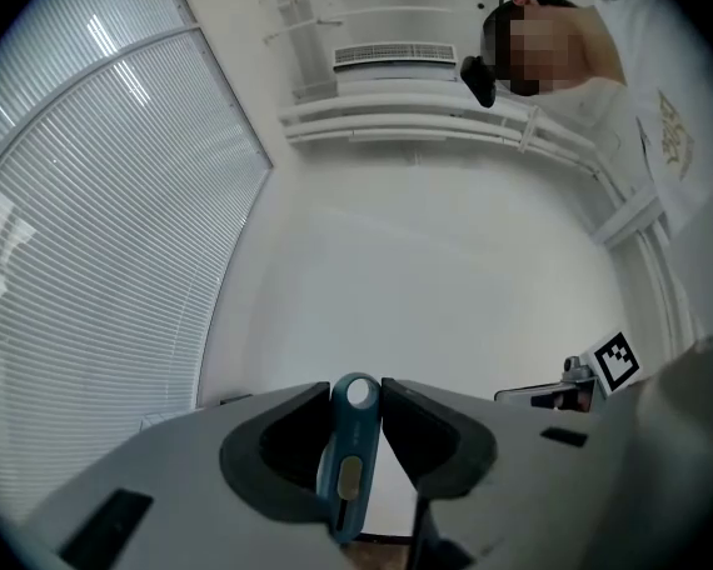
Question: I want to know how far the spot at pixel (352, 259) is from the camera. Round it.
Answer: Somewhere near 114 cm.

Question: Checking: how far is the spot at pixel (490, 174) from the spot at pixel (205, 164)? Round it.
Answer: Looks like 201 cm.

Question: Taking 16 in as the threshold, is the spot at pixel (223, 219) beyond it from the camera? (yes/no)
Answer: yes

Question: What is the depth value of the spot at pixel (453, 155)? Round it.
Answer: About 143 cm.

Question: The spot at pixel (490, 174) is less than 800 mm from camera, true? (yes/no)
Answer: no

